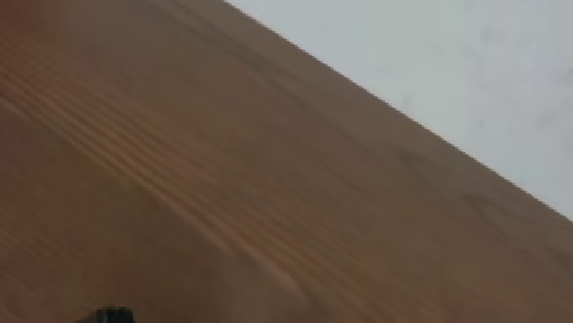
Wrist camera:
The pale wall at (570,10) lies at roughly 493 mm from the camera.
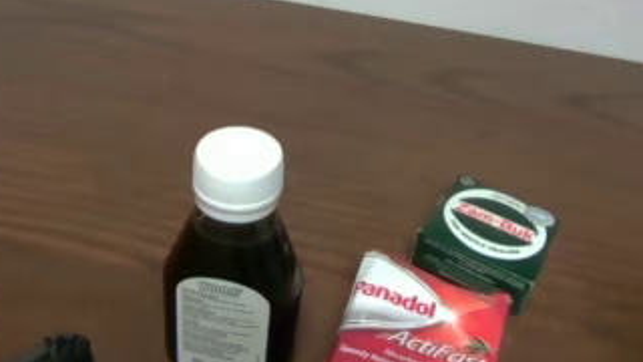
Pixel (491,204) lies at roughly 351 mm from the camera.
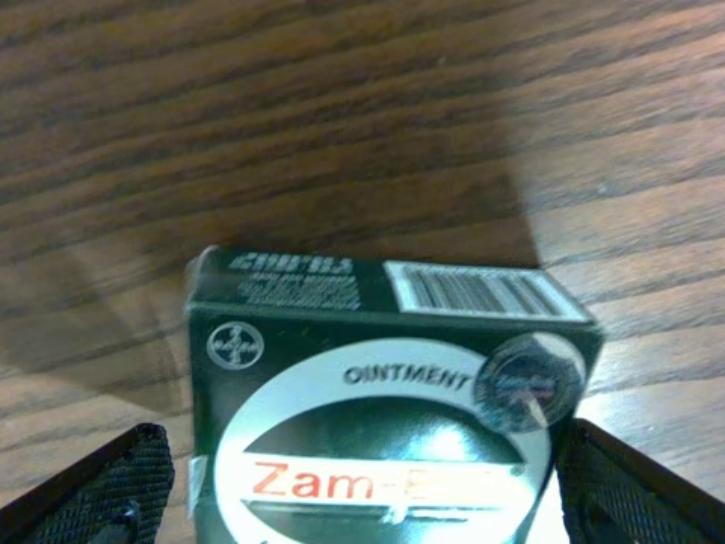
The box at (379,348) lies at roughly 70 mm from the camera.
